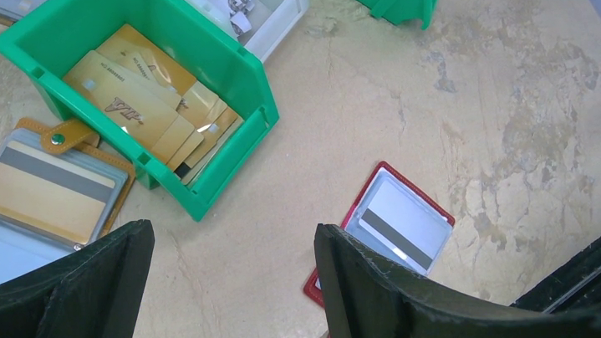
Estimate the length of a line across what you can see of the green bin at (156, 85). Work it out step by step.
Real span ≈ 18.3 cm
Edge pixels: (48, 0), (247, 158)
Span in pixels = √((247 - 48)² + (158 - 0)²) = 254 px
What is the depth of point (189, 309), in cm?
29.6
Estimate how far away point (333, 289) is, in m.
0.118
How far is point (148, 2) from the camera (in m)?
0.290
